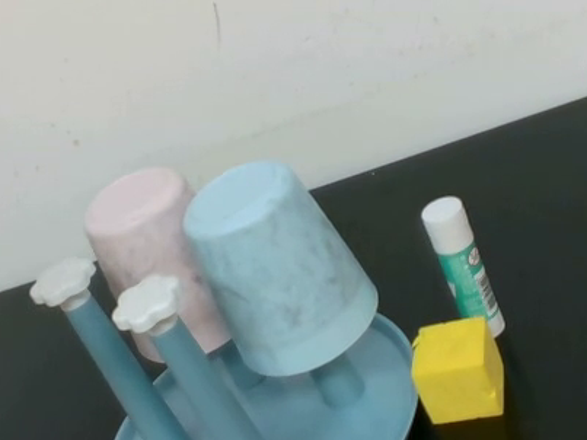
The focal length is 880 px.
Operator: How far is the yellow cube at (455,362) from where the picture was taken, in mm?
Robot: 359 mm, roughly.
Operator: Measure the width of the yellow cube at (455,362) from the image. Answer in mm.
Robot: About 39 mm across.
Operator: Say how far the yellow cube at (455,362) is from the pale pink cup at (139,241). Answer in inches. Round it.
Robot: Straight line: 5 in.
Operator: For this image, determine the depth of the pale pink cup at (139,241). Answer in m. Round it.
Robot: That's 0.36 m.
